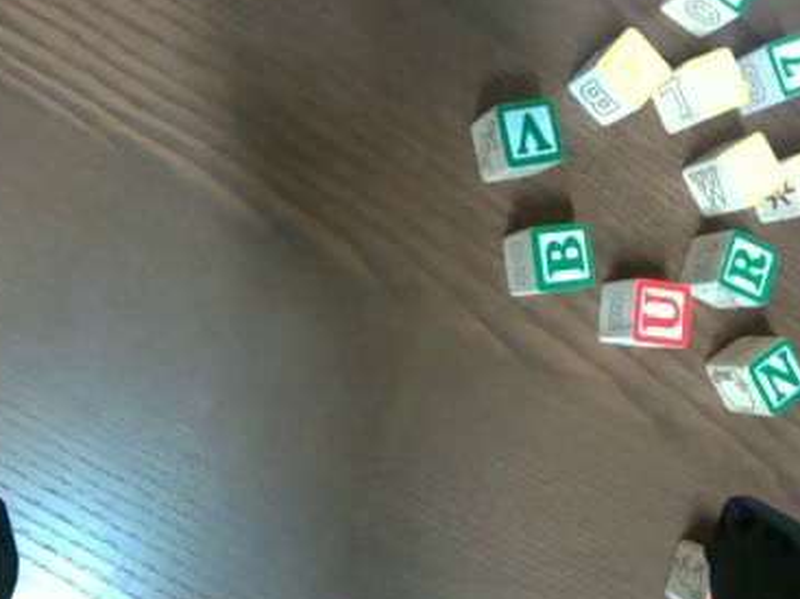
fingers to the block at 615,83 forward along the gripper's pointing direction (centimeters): 27.6
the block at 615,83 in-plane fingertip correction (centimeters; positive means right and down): (+12.4, -1.2)
